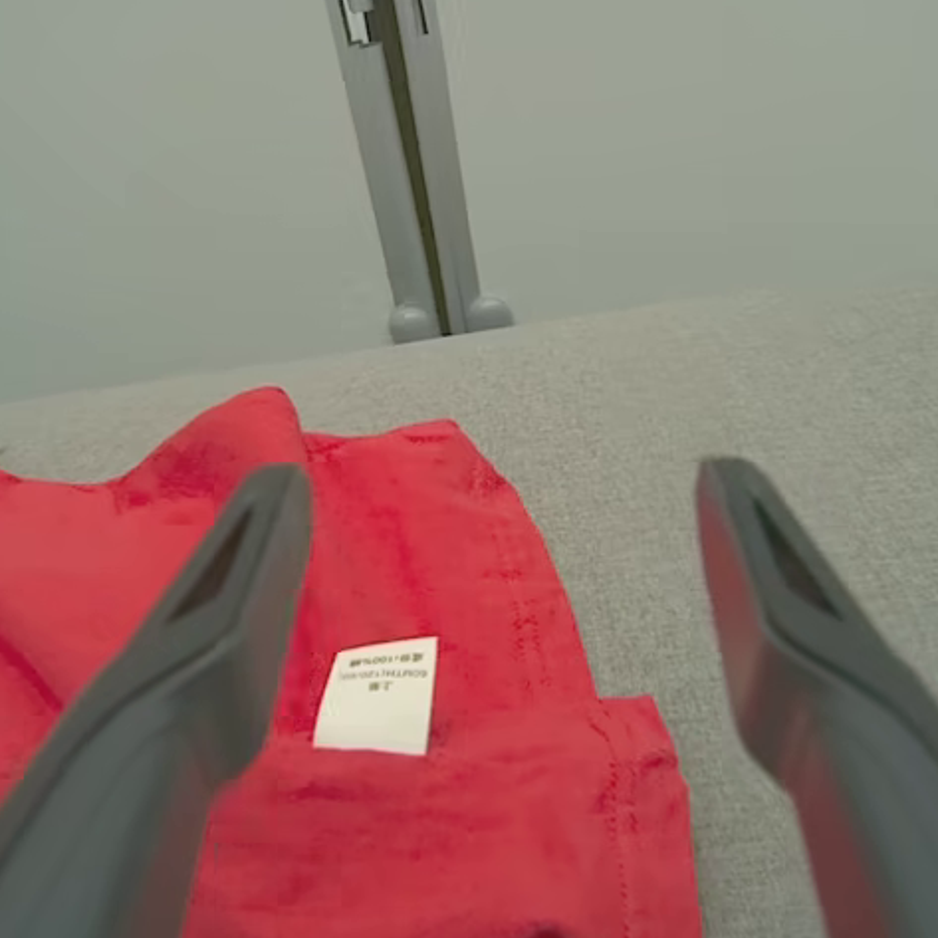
Quick one: depth of the white label at pixel 375,708? [cm] Round it.
=> About 23cm.
